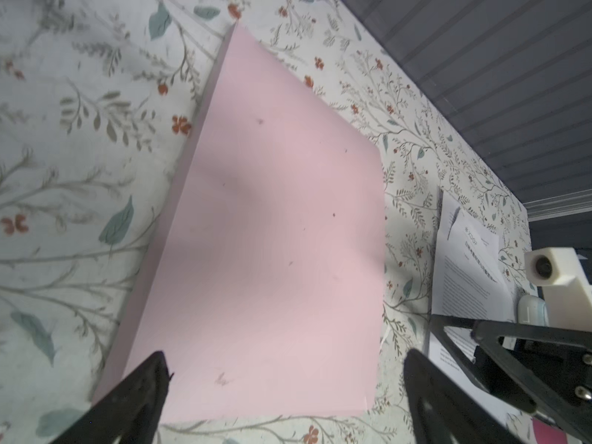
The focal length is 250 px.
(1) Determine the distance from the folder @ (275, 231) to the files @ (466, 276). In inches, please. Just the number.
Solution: 15.2
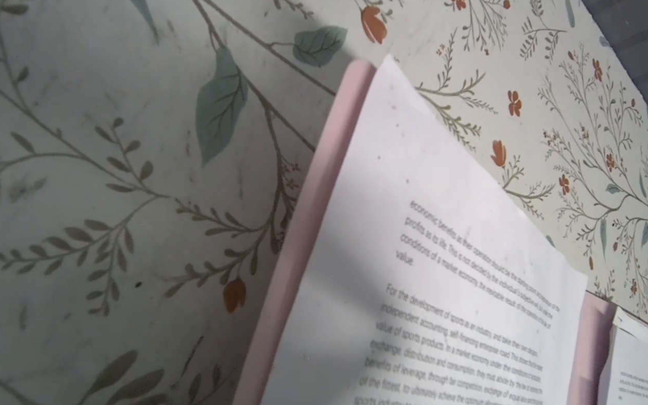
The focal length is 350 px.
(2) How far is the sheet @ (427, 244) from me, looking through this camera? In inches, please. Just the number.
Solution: 5.7
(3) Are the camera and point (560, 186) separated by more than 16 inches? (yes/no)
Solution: no
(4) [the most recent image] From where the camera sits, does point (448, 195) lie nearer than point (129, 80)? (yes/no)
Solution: no
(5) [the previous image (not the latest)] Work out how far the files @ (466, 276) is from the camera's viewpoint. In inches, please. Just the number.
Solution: 17.2
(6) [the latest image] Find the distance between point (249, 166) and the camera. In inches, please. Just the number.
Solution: 5.1
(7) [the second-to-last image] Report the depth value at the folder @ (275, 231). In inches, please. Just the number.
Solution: 8.5
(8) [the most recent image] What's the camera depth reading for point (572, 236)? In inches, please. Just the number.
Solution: 9.8
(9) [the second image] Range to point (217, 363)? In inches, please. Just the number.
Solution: 4.4
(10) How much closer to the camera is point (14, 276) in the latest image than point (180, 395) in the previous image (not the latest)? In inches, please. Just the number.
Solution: 2.5
